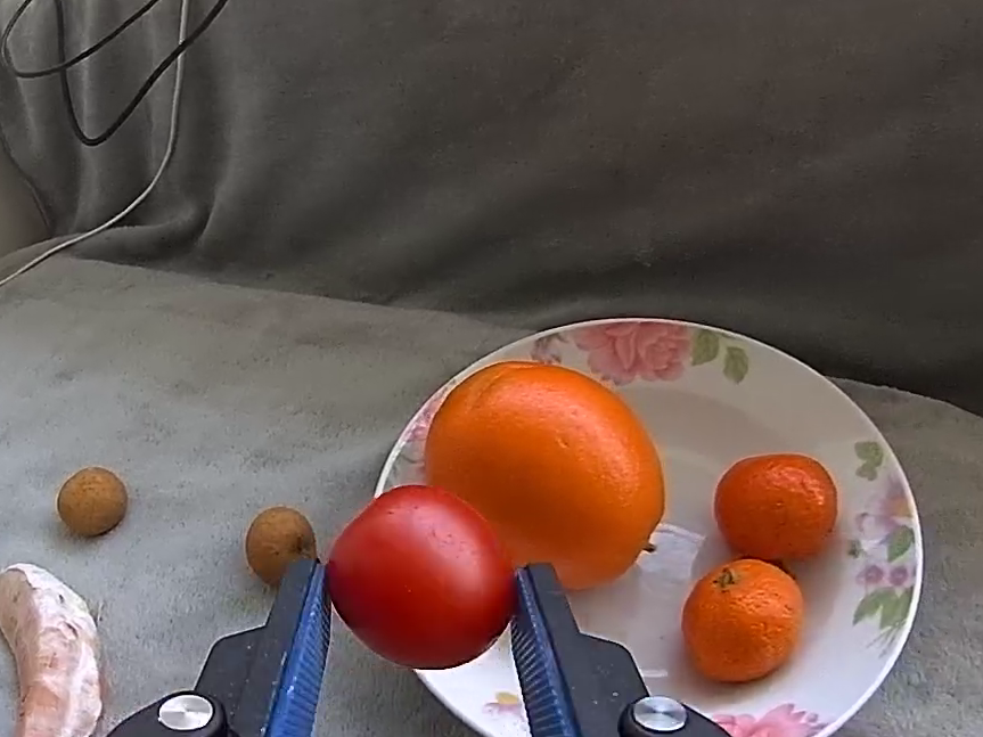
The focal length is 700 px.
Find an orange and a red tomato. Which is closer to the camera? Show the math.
Orange: pixel (556, 461), depth ≈ 18.5 cm
Red tomato: pixel (417, 575), depth ≈ 11.0 cm
Compare the depths: 11.0 < 18.5
Closer: red tomato
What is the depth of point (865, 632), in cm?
16.5
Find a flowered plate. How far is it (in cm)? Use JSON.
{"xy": [714, 400], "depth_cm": 24.9}
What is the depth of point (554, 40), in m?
0.250
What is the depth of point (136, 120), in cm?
37.5
